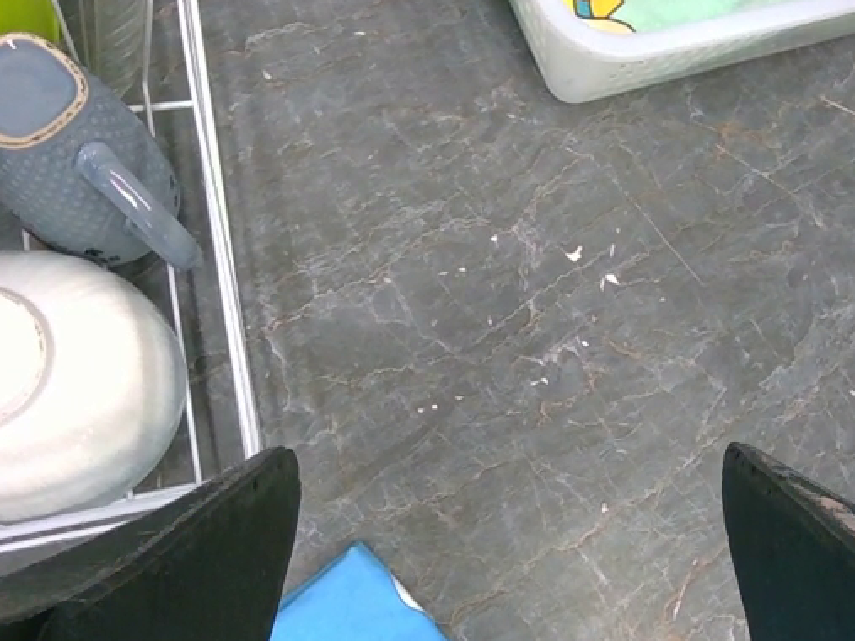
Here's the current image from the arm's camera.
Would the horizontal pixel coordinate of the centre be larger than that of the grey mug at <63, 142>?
Yes.
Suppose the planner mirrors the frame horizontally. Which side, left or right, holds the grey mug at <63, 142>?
Right.
